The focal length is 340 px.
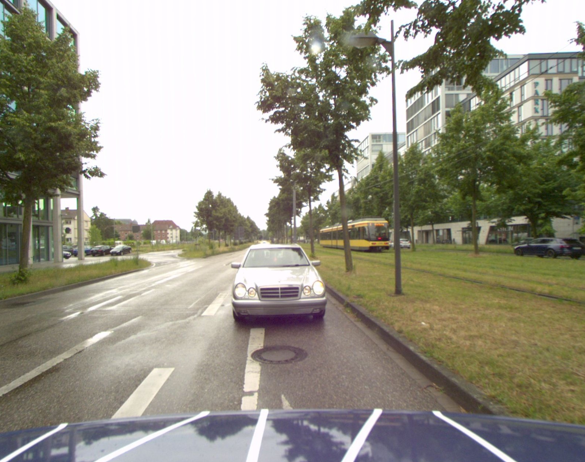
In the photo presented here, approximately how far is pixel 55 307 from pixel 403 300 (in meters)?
9.25

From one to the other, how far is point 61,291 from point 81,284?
1704 mm

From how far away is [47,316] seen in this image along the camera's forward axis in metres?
7.61

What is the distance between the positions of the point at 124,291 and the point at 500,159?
2192 cm

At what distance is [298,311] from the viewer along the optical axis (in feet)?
20.3

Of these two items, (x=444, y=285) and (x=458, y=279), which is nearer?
(x=444, y=285)

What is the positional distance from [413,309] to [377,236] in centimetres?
2648

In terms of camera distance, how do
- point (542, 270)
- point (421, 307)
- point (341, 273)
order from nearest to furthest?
point (421, 307), point (341, 273), point (542, 270)

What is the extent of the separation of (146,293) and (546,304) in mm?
10940

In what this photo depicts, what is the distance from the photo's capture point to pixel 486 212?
37866 mm

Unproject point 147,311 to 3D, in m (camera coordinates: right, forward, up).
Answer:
(-3.64, 8.00, -2.01)

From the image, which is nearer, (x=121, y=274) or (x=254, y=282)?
(x=254, y=282)

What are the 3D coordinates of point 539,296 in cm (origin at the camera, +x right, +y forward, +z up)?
(604, 878, -165)

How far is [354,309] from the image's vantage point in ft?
23.5

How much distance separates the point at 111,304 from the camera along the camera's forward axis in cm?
881

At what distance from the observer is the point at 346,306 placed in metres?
7.70

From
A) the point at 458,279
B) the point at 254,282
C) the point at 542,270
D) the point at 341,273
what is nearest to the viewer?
the point at 254,282

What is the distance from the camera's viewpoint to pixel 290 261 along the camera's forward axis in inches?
338

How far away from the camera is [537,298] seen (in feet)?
28.2

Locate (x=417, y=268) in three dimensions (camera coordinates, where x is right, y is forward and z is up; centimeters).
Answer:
(578, 1619, -179)

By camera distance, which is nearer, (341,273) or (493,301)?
(493,301)

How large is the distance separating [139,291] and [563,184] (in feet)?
116

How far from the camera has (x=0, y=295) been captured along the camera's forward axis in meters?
9.62
